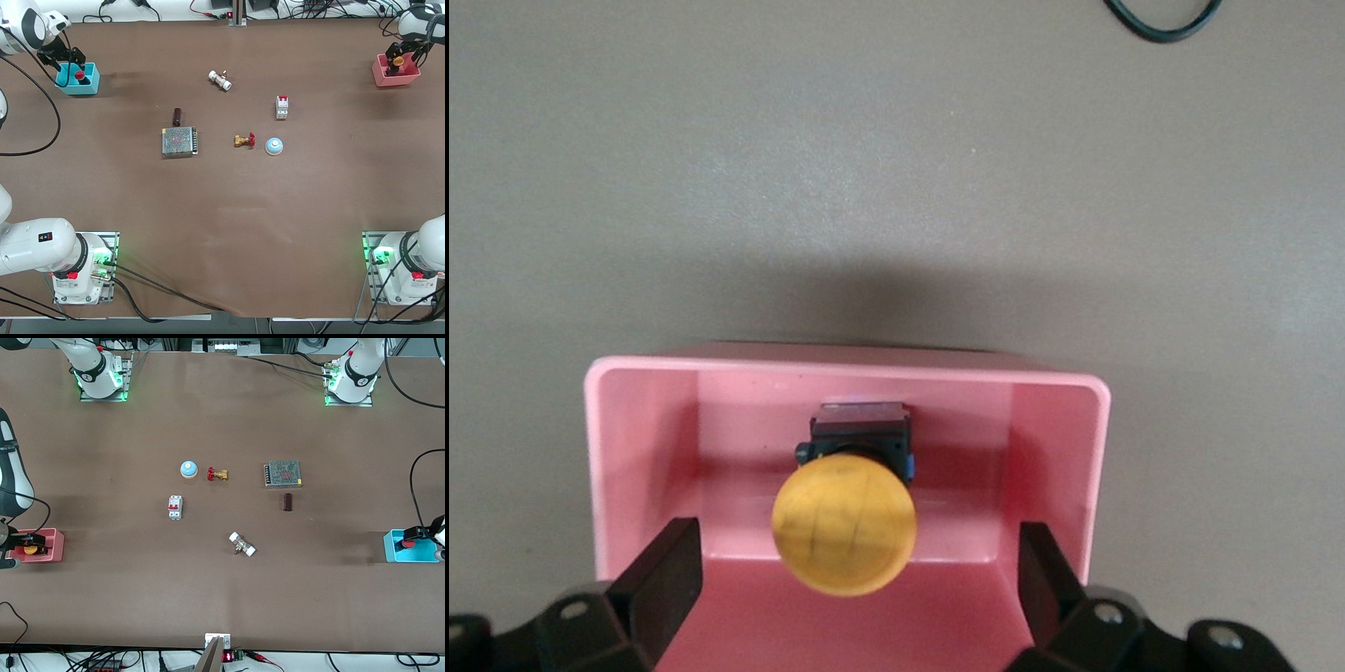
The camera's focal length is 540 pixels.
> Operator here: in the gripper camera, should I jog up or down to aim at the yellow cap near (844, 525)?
Up, in the image.
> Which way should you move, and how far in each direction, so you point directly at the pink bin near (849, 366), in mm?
Move 3 mm to the left and 53 mm up.
